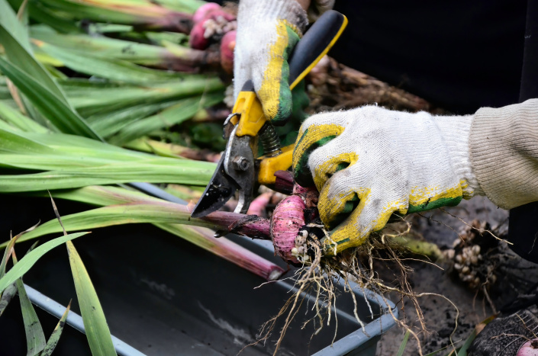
Measured from the camera, the metal spring on shears near (269, 139) is 718 mm away.
The range from the camera to the spot at pixel (233, 125) is 701 mm.
The estimated depth of the white knitted glove near (381, 167) from the camera is 589 mm.
In this photo, of the spot at pixel (182, 291) and the pruning shears near (261, 129), the more distant one is the spot at pixel (182, 291).
